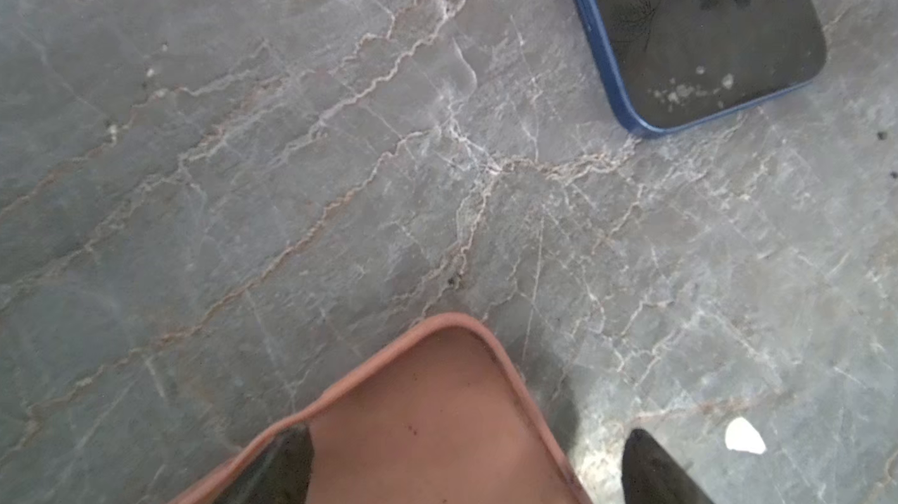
depth reading for the dark blue-edged phone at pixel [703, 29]:
12.4 centimeters
L/R offset from the fingertips to the dark blue-edged phone:
right: 7.2 centimeters
the dark blue-edged phone vertical displacement from fingertip boresight, wrist camera:
up: 7.5 centimeters
